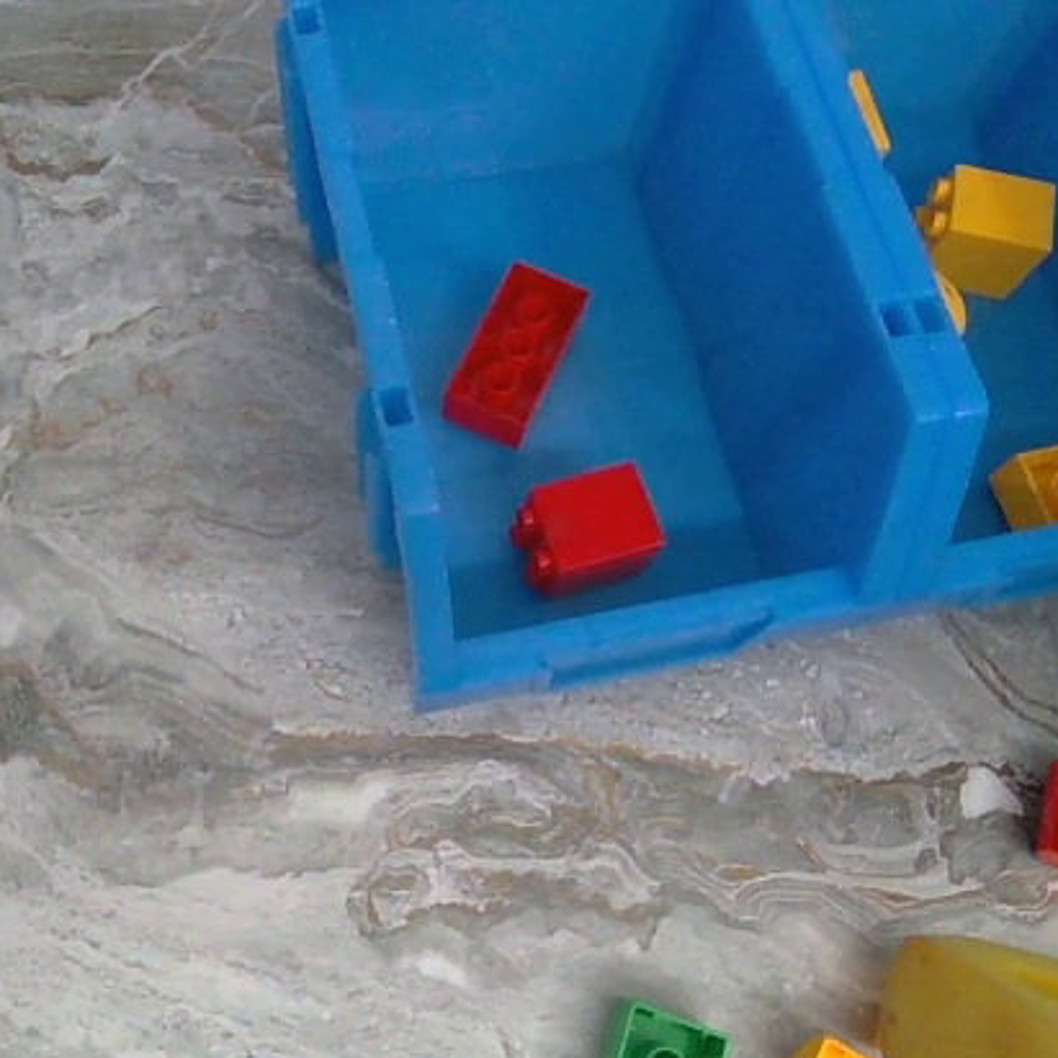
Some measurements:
Can you confirm whether the red lego at (508,366) is narrower than 1 cm?
no
Going by the picture alone, is the red lego at (508,366) up or down from the blue tray at (668,153)? One word.
down
I'm trying to figure out the layout here. Is the red lego at (508,366) on the left or the right of the blue tray at (668,153) in the photo?
left
